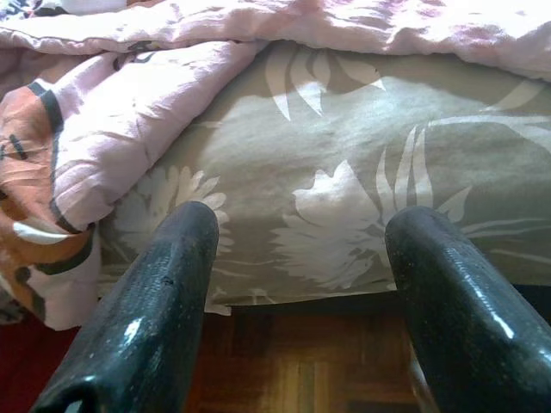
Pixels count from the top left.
the surface at <464, 279> camera distance: 6.4 centimetres
camera-to-surface at <232, 118> distance: 25.7 centimetres
spatial distance the surface at <232, 118> to the surface at <196, 237>: 19.1 centimetres
greater camera distance (the surface at <119, 95>, the surface at <196, 237>): The surface at <119, 95>
viewer distance to the surface at <364, 32>: 22.5 centimetres
